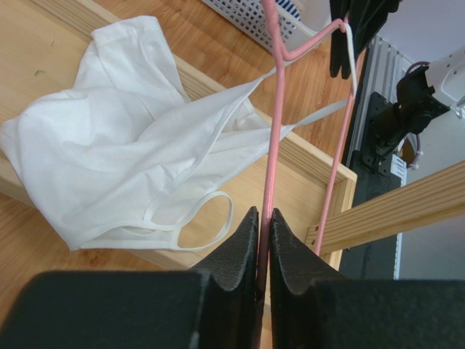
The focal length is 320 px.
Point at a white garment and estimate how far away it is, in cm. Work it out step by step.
Pixel: (124, 153)
Edges: (38, 99), (223, 184)
Span in pixels = sqrt((223 - 38)^2 + (184 - 99)^2) = 204 px
Actual span: about 21.0 cm
Depth = focal length * actual span / span in pixels = 320 * 21.0 / 204 = 32.9 cm
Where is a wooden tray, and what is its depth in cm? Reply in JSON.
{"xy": [21, 39], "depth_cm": 37.3}
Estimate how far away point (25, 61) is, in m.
0.366
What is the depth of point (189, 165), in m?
0.341
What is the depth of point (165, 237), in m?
0.324
